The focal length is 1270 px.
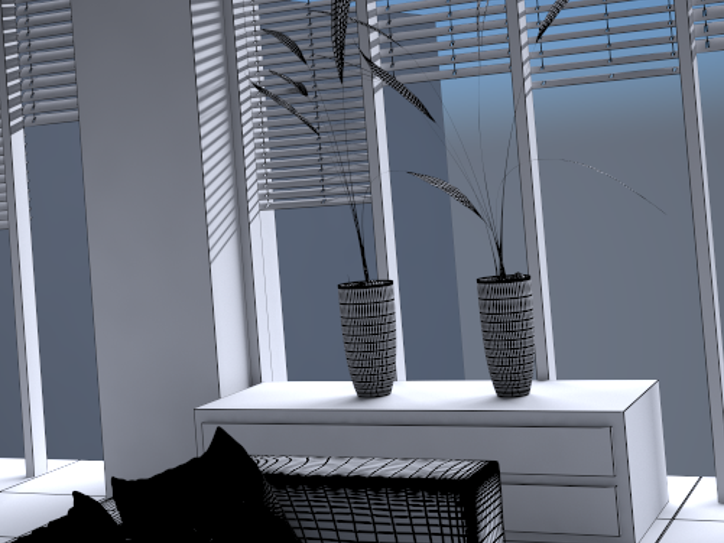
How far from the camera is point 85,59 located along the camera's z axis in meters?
5.44

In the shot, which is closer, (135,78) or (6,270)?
(135,78)

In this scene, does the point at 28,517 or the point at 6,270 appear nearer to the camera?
the point at 28,517

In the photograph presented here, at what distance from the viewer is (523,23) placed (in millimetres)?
4958

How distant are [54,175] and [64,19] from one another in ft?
20.7

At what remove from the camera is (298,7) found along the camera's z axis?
5.41 meters

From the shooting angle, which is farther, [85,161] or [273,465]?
[85,161]

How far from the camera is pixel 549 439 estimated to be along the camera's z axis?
4407 millimetres

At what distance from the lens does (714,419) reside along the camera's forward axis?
4768mm

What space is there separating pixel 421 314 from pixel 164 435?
12068mm

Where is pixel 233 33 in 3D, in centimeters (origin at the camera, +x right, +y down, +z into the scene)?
(-56, -103, 543)

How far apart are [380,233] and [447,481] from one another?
2.17 m

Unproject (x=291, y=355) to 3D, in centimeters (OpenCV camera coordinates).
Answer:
(-83, 97, 1504)

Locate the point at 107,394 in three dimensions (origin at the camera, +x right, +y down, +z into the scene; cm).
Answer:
(-109, 52, 555)

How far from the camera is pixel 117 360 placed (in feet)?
18.1

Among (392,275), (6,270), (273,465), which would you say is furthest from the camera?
(6,270)

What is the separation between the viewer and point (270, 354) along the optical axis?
573 centimetres

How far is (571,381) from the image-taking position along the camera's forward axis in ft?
16.2

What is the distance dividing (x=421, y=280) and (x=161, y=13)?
12345 mm

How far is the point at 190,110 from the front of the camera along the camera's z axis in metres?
5.25

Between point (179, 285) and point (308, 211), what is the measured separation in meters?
10.1

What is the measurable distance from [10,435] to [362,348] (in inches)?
297

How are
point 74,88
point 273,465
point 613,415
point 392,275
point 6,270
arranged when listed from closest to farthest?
1. point 273,465
2. point 613,415
3. point 392,275
4. point 74,88
5. point 6,270
